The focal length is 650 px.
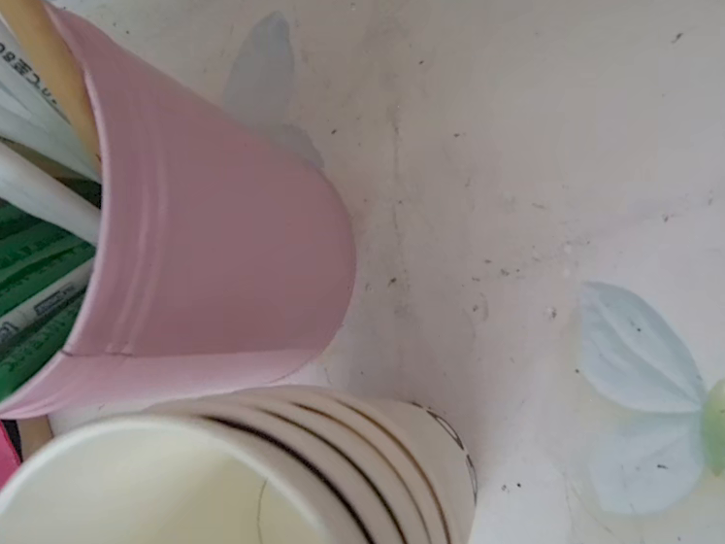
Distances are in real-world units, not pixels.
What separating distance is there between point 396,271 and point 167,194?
0.479 feet

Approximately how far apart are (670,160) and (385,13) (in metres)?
0.14

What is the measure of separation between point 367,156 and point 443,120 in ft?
0.12

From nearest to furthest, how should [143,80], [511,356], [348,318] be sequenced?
1. [143,80]
2. [511,356]
3. [348,318]

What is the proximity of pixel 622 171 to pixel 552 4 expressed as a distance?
0.241 ft

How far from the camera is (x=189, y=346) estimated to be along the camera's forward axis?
189 millimetres

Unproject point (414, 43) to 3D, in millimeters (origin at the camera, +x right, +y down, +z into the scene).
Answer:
(23, -96, 298)

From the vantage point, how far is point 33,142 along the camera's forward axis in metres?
0.16

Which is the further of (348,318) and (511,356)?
(348,318)

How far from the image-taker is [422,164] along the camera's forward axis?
292 millimetres

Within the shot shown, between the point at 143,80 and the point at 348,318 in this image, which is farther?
the point at 348,318

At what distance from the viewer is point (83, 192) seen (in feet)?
0.60

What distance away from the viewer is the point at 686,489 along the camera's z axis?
24.8 cm

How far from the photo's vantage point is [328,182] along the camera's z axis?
0.30 metres

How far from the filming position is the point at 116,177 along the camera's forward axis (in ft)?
0.48

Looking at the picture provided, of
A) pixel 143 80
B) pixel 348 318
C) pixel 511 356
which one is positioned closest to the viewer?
pixel 143 80

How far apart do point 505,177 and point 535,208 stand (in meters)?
0.02

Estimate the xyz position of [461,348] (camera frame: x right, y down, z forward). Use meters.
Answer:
(0.042, 0.031, 0.279)

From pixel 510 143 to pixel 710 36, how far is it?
8.4 centimetres

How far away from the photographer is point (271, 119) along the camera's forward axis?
31.9 cm

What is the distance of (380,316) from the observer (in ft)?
0.96

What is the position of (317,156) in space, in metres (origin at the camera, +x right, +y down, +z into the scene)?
(-0.021, -0.050, 0.309)
